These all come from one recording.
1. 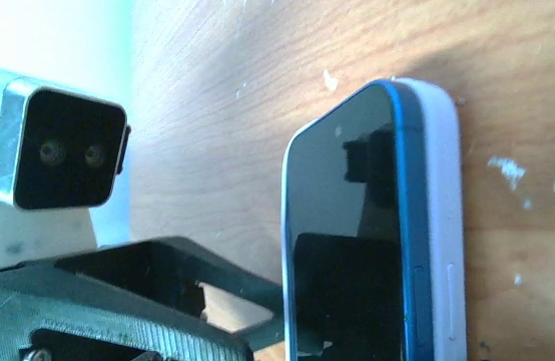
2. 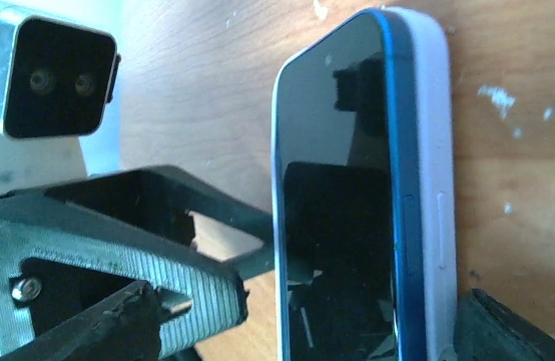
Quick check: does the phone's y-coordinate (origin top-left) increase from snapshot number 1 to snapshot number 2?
no
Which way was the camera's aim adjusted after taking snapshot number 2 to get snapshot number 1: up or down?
up
